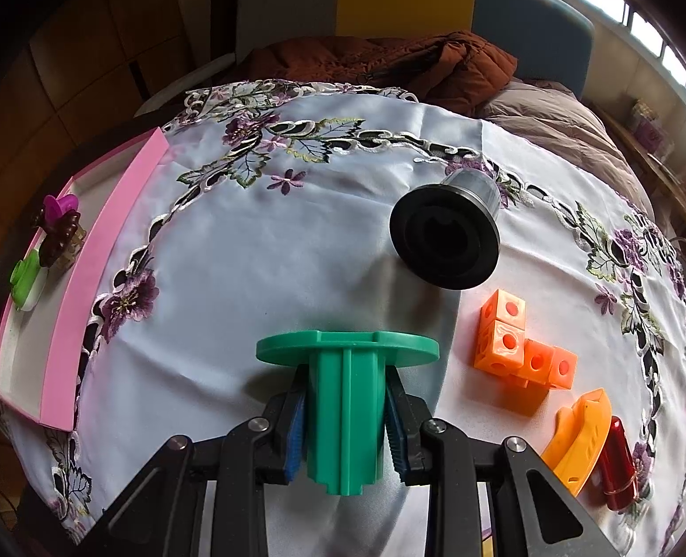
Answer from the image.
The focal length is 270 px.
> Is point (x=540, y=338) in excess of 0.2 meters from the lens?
No.
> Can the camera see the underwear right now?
No.
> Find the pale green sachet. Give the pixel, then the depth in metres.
No pale green sachet in this image.
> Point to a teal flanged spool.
(x=347, y=387)
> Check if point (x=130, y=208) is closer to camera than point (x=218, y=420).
No.
